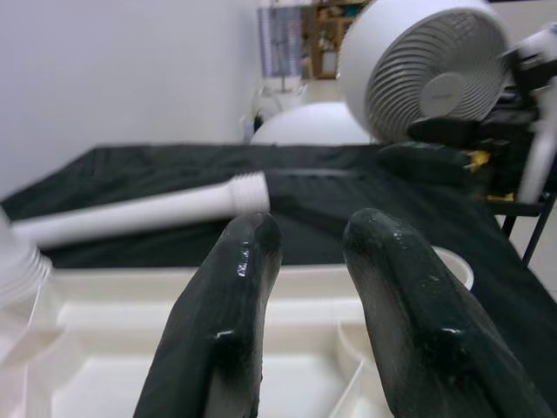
Point (238, 252) from point (266, 27), distance in centimeters?
136.2 centimetres
I need to know which of point (266, 27) and point (401, 104) is farther from the camera.
point (266, 27)
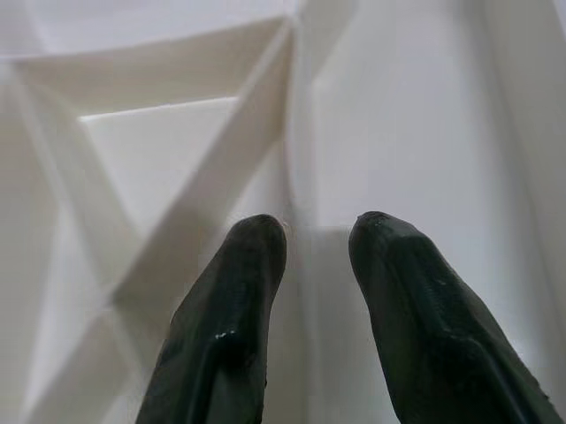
Point (499, 205) from point (503, 263), distance in centimeters?
1.9 centimetres
I need to know which of point (499, 205) and point (450, 282) is farther from the camera.
point (499, 205)
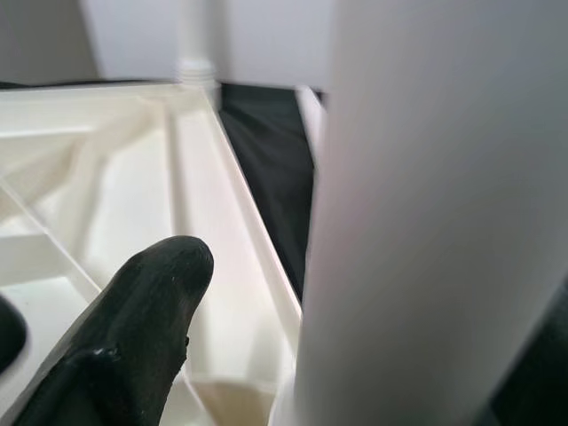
Point (213, 82) from point (507, 150), distance in centimeters?
52.6 centimetres
I need to know which of point (224, 47) and point (538, 51) is farther from the camera.
point (224, 47)
